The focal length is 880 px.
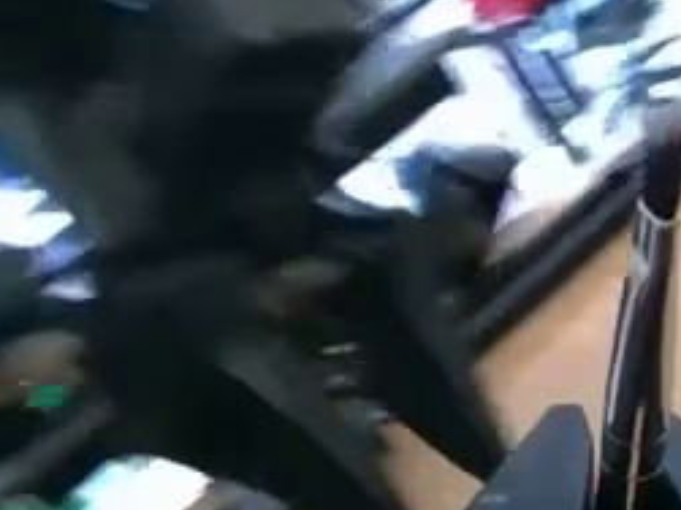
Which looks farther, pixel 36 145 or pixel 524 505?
pixel 36 145

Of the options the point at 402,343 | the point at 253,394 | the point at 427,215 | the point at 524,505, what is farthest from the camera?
the point at 427,215

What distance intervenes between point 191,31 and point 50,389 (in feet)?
0.290

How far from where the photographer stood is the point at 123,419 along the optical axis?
8.72 inches

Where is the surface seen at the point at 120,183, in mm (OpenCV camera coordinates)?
(-54, -18, 244)

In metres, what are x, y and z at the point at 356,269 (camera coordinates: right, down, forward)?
(0.006, 0.004, 0.246)

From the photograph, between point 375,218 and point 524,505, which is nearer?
point 524,505

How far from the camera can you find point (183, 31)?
0.220 m

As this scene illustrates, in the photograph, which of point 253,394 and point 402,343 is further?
point 402,343

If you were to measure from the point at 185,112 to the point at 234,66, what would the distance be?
23 mm

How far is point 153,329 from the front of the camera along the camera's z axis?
8.38 inches

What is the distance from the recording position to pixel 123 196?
0.791 ft

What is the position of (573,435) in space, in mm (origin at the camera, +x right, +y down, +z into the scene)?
(25, 19, 90)

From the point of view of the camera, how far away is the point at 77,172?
10.07 inches

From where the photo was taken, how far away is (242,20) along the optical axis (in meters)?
0.208

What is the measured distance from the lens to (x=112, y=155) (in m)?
0.249

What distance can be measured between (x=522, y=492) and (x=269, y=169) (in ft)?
0.583

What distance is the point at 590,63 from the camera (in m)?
2.958

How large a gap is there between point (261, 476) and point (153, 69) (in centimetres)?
10.4

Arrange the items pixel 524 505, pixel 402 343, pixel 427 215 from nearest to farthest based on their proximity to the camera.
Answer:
pixel 524 505, pixel 402 343, pixel 427 215

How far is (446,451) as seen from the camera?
8.73 inches

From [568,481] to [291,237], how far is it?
0.571 feet

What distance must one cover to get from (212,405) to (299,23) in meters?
0.092
